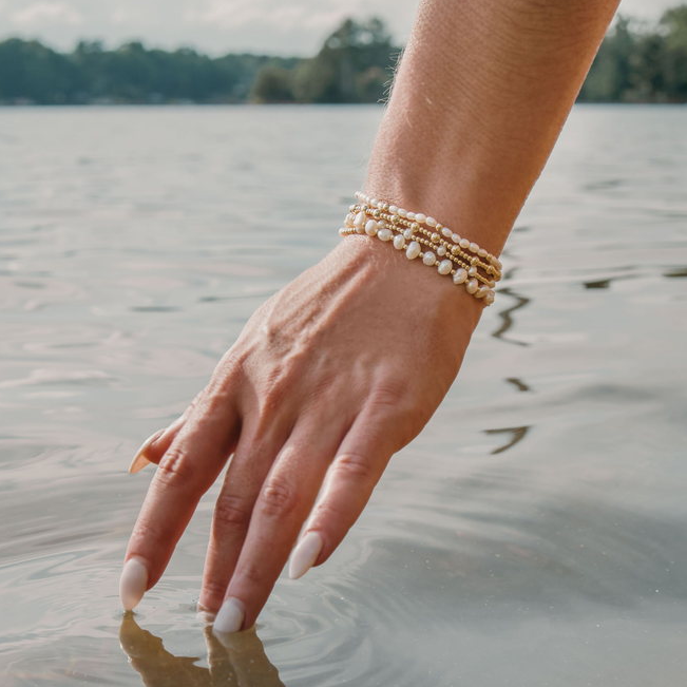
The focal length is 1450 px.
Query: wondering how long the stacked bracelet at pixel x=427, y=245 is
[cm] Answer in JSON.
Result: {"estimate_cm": 6.3}
